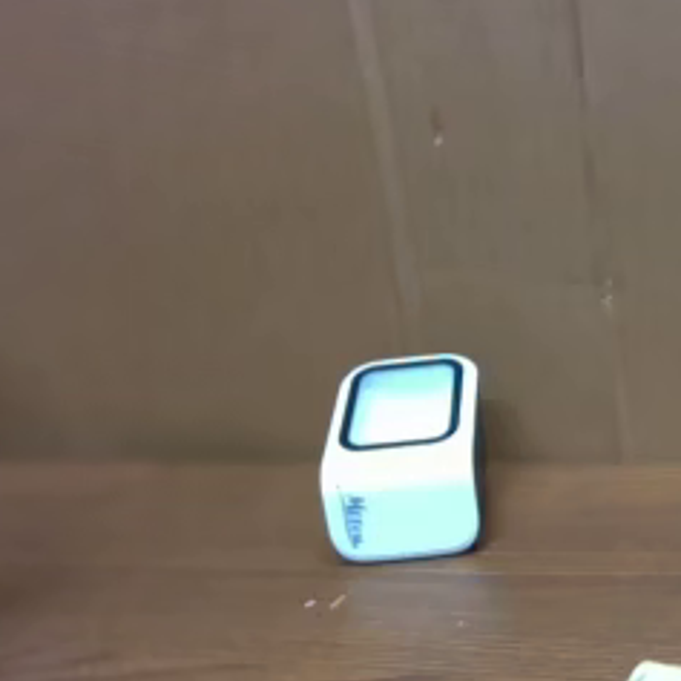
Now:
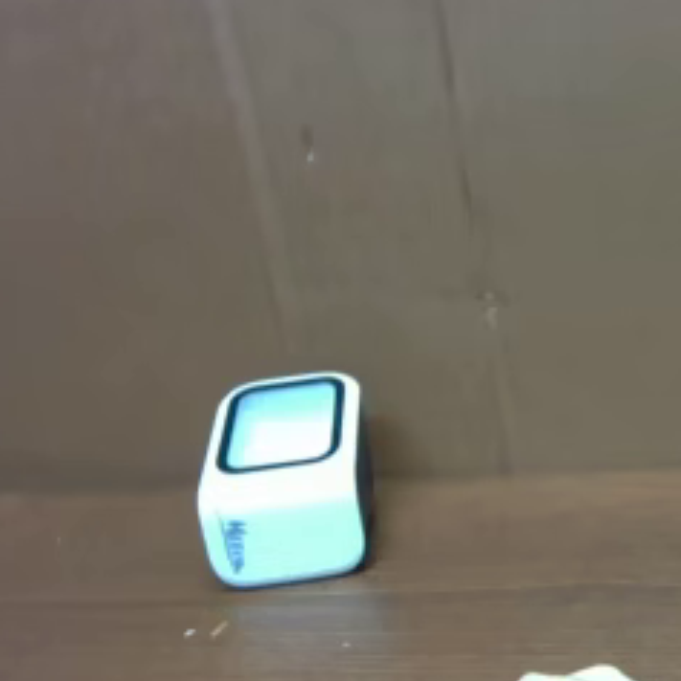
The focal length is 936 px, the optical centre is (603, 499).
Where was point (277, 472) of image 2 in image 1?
[397, 451]
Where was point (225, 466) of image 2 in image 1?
[347, 443]
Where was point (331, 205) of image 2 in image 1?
[457, 189]
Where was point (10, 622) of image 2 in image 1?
[141, 584]
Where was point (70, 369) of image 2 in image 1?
[199, 344]
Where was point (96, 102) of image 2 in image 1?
[236, 85]
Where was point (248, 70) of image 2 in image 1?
[383, 54]
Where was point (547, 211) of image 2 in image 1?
[671, 198]
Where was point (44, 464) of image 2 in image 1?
[171, 434]
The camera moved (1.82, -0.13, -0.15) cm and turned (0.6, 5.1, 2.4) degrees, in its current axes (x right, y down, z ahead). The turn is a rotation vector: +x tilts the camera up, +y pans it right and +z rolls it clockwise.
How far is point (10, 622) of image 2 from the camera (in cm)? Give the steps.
Same point in image 1: (141, 584)
Lens distortion: too large to triangulate
Depth by eye ~ 53.0 cm
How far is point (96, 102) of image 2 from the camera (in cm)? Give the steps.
Same point in image 1: (236, 85)
Lens distortion: too large to triangulate
Depth by eye ~ 59.0 cm
